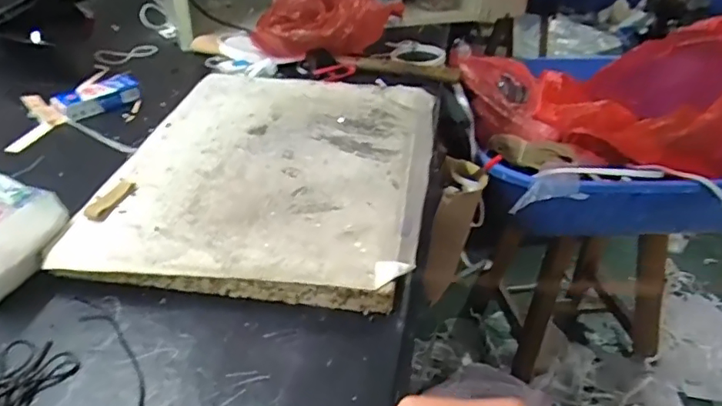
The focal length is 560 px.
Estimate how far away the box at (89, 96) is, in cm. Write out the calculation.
Edges: (57, 109), (138, 81)
Actual span: about 11.5 cm
Span in the image = sqrt((138 - 57)^2 + (109 - 81)^2) = 86 px
Depth = focal length * actual span / span in the image = 560 * 11.5 / 86 = 74.9 cm
